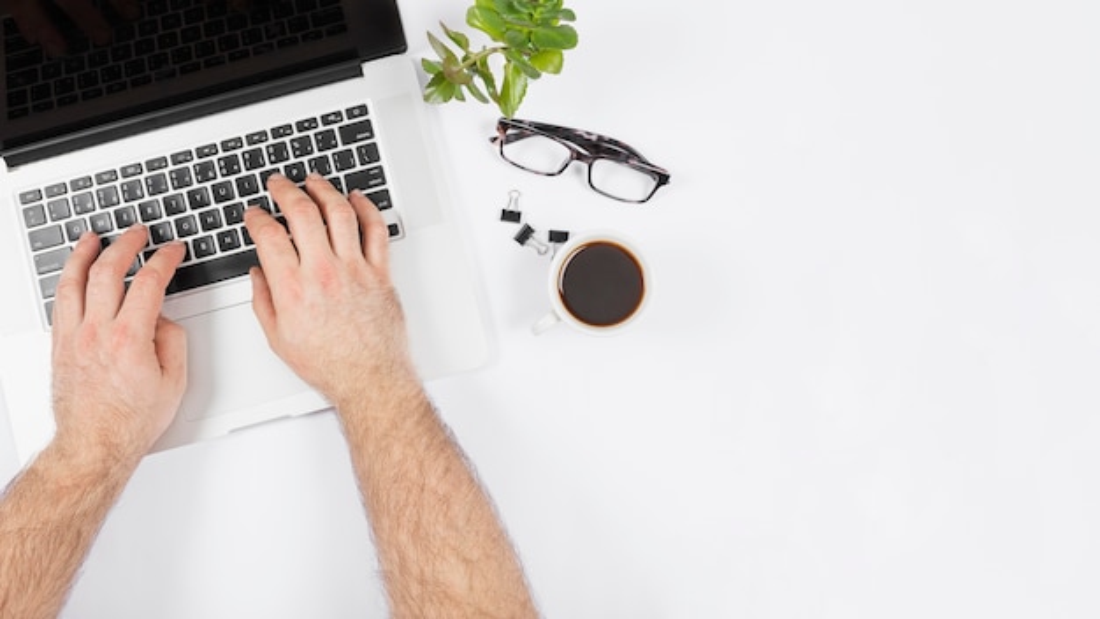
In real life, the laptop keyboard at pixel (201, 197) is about 10.7 in long.
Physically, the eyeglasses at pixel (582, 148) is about 5.3 in in length.
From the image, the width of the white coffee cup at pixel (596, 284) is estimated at 3.0 in.
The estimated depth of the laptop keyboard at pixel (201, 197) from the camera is 42.7 in.
